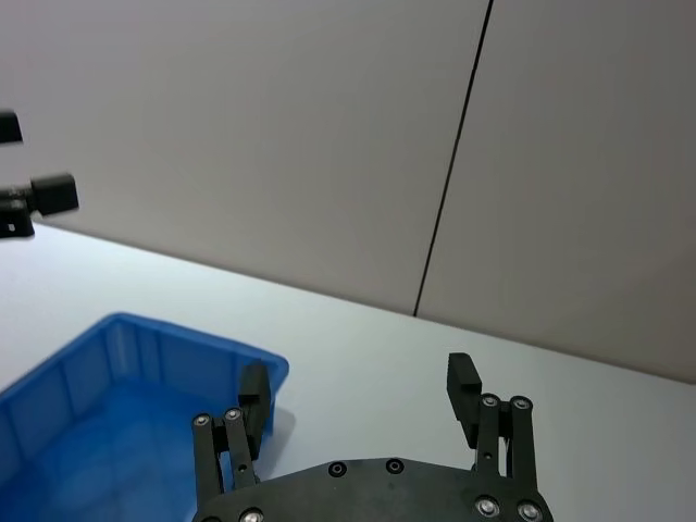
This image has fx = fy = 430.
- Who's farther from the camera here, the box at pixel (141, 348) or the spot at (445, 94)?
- The spot at (445, 94) is farther.
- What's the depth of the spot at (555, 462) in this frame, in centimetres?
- I'd say 40.6 cm.
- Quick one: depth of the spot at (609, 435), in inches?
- Approximately 17.6 in.
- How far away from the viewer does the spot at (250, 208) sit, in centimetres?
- It's roughly 59.4 cm from the lens.
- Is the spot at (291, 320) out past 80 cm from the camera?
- no
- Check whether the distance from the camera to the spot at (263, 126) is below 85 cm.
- yes
